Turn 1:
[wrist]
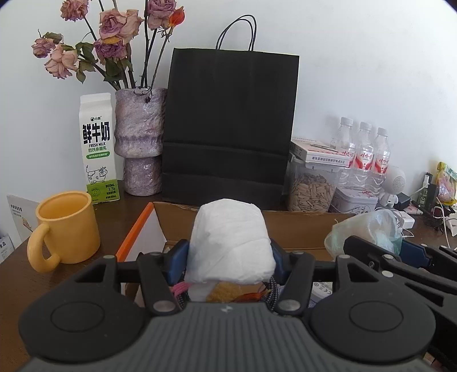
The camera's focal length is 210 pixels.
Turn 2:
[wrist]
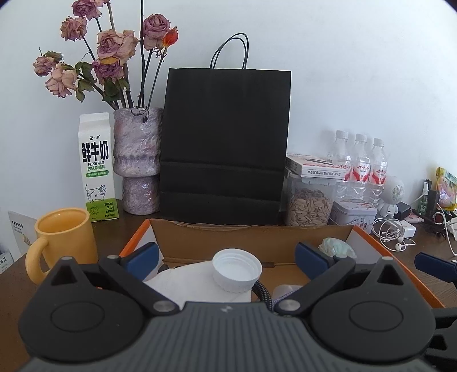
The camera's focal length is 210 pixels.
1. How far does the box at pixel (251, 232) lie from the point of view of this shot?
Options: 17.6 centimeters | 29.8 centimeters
29.8 centimeters
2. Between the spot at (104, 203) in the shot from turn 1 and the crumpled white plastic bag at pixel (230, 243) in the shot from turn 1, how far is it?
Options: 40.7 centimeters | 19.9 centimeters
40.7 centimeters
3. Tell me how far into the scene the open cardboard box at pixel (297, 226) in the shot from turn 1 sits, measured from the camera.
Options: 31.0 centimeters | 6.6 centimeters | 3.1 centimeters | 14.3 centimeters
31.0 centimeters
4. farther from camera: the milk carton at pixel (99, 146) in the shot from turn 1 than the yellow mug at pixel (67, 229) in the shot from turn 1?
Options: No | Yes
Yes
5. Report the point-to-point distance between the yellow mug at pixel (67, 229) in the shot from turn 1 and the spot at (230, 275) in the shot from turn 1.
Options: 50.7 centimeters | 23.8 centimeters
23.8 centimeters
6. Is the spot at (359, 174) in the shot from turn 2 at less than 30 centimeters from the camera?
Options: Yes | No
No
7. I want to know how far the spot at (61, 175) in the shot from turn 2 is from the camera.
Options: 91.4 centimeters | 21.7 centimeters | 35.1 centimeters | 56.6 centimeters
56.6 centimeters
